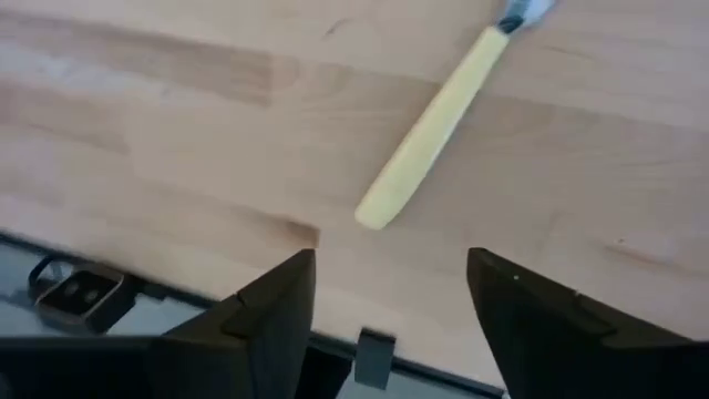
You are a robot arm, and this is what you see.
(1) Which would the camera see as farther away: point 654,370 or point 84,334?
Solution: point 84,334
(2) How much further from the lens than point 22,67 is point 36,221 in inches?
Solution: around 3 in
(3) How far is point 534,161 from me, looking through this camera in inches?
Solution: around 6 in
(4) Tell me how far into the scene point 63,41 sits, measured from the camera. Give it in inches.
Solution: around 8 in
